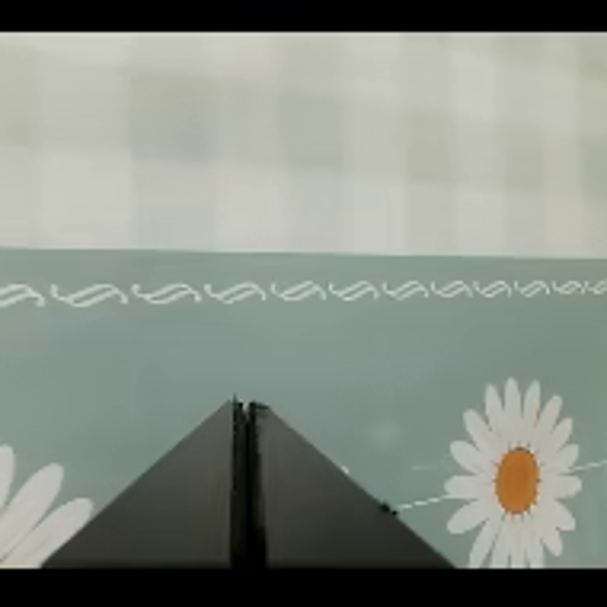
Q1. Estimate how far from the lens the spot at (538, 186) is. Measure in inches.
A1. Around 19in.

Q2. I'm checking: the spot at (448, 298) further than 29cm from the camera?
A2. yes

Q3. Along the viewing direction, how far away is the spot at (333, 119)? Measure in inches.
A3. 15in, roughly.

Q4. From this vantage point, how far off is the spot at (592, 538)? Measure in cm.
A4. The depth is 49cm.

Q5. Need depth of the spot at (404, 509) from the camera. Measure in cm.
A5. Looks like 40cm.

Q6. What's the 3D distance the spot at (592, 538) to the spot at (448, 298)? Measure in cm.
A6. Roughly 19cm in a straight line.

